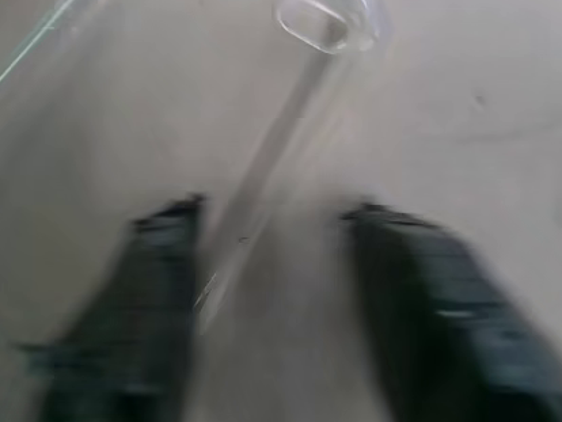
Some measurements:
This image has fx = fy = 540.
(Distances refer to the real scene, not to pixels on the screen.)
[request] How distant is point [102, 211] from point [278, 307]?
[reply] Around 39 millimetres.
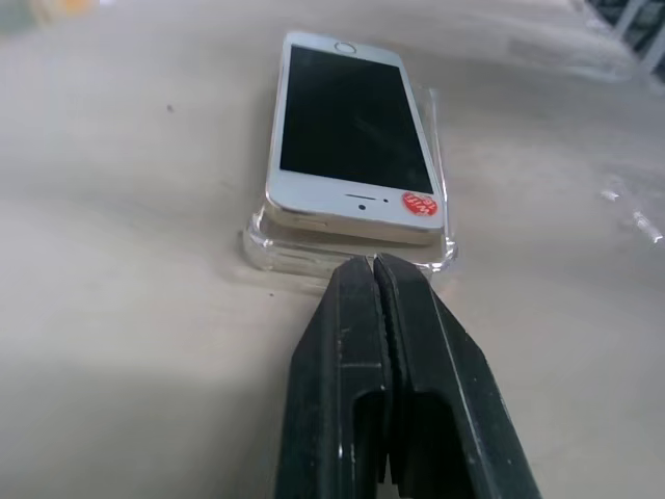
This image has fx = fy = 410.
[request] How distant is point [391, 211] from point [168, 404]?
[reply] Around 71 millimetres.
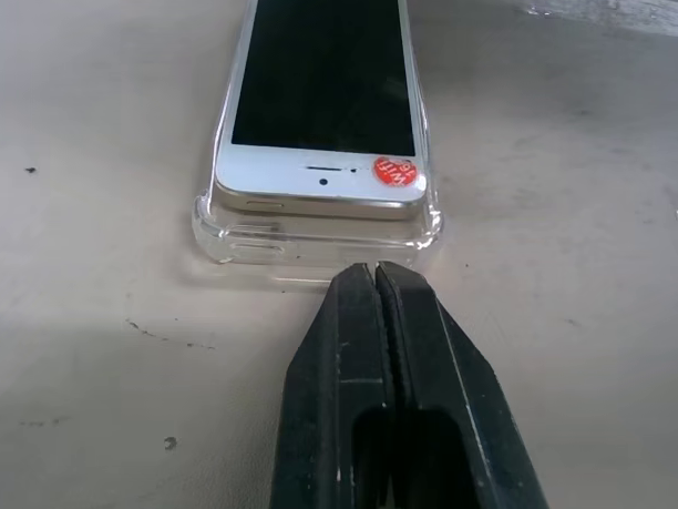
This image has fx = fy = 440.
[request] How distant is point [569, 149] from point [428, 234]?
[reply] Around 67 millimetres.
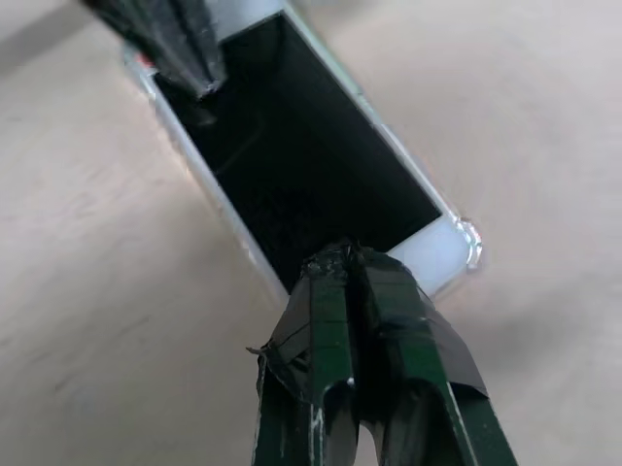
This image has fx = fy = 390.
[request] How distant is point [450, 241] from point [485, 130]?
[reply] Around 37 millimetres.
